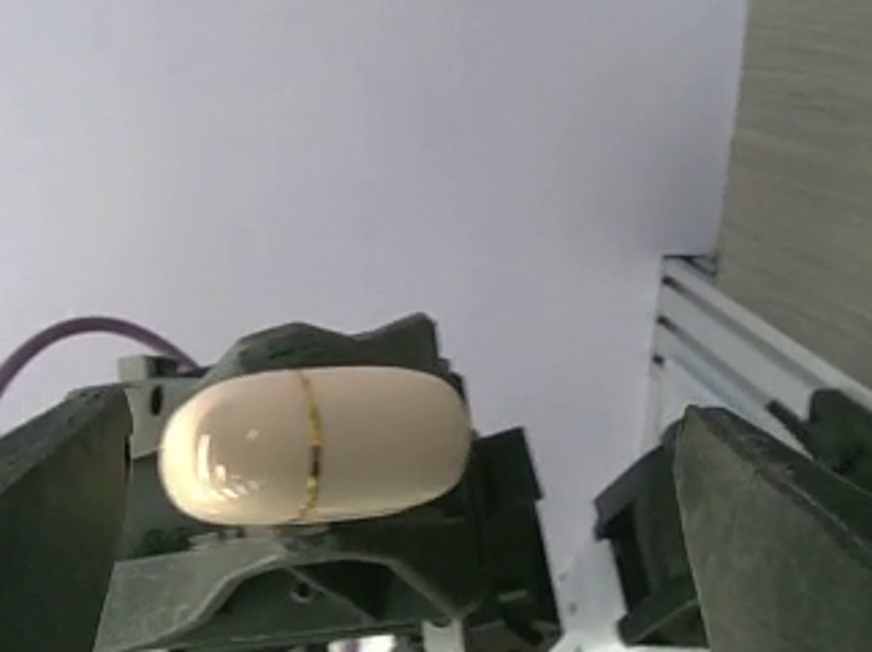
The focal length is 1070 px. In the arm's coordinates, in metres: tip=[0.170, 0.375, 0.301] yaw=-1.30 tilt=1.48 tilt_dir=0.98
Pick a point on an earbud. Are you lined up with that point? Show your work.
Earbud: at (281, 446)
Where the gripper would land if lowered vertically: right of the picture
Gap right in the picture ≈ -0.001 m
Gap up in the picture ≈ -0.002 m
Picture right, in the arm's axes = (cos(yaw), sin(yaw)) = (cos(-1.30), sin(-1.30)) = (0.267, -0.964)
Picture up, in the arm's axes = (-sin(yaw), cos(yaw)) = (0.964, 0.267)
Move = gap right × picture right + gap up × picture up = -0.001 × (0.267, -0.964) + (-0.002) × (0.964, 0.267) = (-0.002, 0.000) m
New position = tip + move = (0.170, 0.375) + (-0.002, 0.000) = (0.168, 0.375) m
Length of the move = √((-0.002)² + 0.000²) = 0.002 m
Lined up (within 0.02 m)? 0.002 < 0.02, so yes
